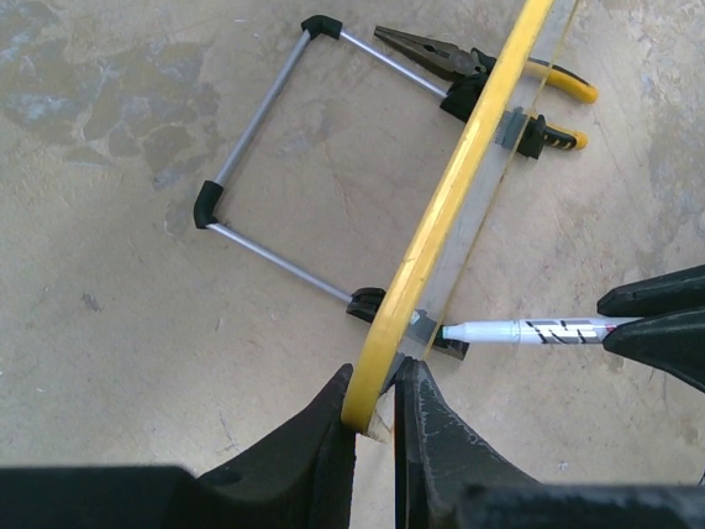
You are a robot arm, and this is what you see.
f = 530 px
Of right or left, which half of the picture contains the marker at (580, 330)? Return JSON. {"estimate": "right"}
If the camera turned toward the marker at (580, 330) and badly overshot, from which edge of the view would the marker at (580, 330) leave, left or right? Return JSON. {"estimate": "left"}
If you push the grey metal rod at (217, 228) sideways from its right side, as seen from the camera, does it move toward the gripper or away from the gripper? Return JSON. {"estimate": "away from the gripper"}
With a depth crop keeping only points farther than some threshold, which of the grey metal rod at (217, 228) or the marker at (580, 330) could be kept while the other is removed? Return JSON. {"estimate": "the grey metal rod"}
